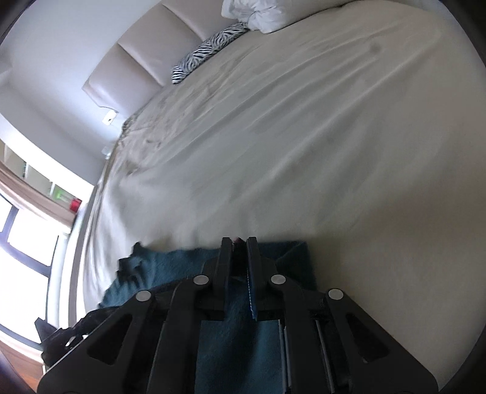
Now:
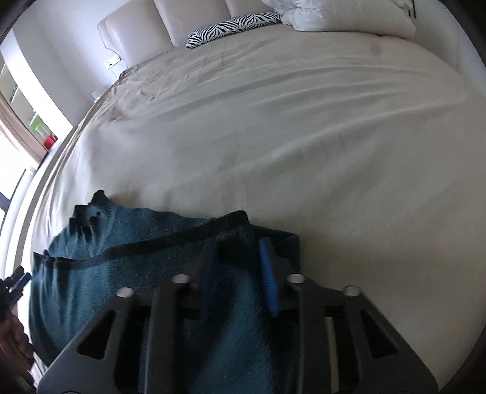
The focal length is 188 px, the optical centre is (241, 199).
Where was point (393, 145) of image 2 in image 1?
[383, 122]
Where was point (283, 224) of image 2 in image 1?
[294, 234]
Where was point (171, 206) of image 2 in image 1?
[200, 242]
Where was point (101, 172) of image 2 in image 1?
[133, 225]
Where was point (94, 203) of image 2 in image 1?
[135, 254]
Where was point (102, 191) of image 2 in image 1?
[139, 242]
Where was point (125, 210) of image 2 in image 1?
[162, 254]
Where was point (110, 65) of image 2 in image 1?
[109, 121]
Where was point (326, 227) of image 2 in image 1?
[333, 227]
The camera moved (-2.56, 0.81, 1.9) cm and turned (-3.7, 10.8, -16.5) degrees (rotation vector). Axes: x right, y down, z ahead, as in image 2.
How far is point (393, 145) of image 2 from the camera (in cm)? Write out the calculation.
In image 1: (383, 122)
Lens distortion: too large to triangulate
Estimated depth ≈ 14.4 cm
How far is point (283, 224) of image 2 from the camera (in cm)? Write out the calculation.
In image 1: (294, 234)
Lens distortion: small
Corrected for the turn = (294, 234) rotated by (3.7, -10.8, 16.5) degrees = (248, 229)
Disparity in x = 248 − 283 = -35 px
Pixels from centre = 248 − 241 = 7 px
Depth = (focal length × move right − pixels from centre × move ahead) / disparity = (188 × (-2.56) − 7 × 1.9) / (-35) = (-481.28 − 13.3) / (-35) = -494.58 / (-35) = 14.1 cm
